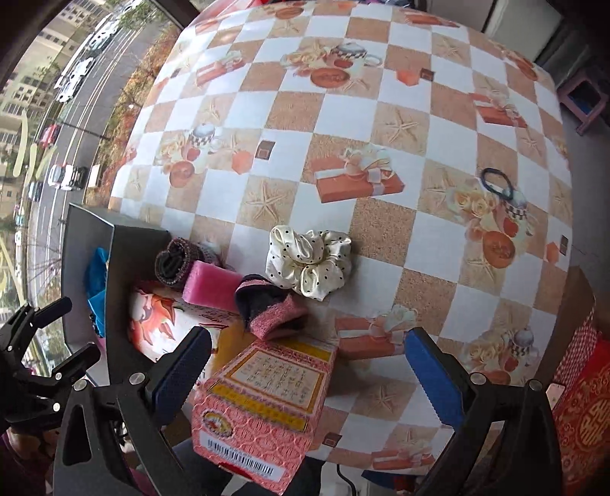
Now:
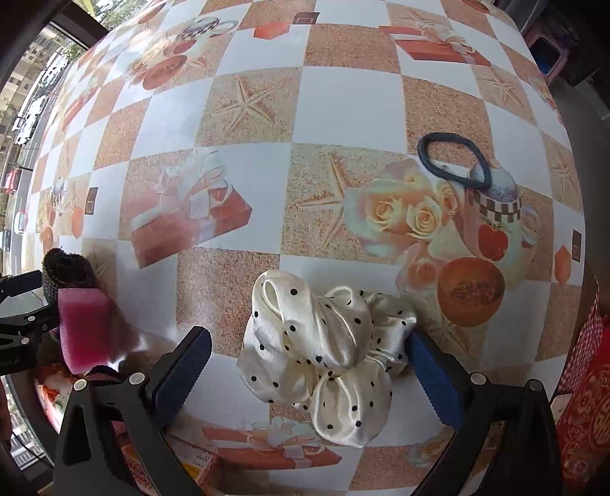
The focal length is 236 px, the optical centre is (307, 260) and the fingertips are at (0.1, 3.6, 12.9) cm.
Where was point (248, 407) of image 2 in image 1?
[381, 297]
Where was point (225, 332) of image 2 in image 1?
[381, 246]
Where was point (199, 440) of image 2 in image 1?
[327, 333]
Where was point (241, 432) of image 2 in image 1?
[367, 320]
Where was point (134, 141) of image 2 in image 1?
[314, 121]
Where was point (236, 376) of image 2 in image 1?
[381, 274]
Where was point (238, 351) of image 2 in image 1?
[386, 258]
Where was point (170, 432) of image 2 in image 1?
[305, 328]
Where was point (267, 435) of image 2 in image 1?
[385, 322]
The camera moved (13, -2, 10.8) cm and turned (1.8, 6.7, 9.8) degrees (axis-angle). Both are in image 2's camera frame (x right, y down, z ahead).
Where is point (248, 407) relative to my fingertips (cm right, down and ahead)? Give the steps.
In image 1: (381, 297)
Lens distortion: too large to triangulate
Depth ≈ 13.6 cm
Right of the camera ≈ -4.1 cm
Down from the camera ≈ 10.1 cm
From the fingertips = (right, down, depth) − fingertips = (-4.1, 10.1, 13.6) − (0.1, 3.6, 12.9) = (-4.2, 6.5, 0.7) cm
Between the fingers? no
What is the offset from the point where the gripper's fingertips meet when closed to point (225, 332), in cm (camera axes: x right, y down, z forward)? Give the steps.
In image 1: (381, 246)
Lens distortion: too large to triangulate
Depth ≈ 13.5 cm
Right of the camera ≈ -5.1 cm
Down from the camera ≈ 4.5 cm
From the fingertips = (right, down, depth) − fingertips = (-5.1, 4.5, 13.5) − (0.1, 3.6, 12.9) = (-5.2, 0.9, 0.6) cm
Between the fingers? no
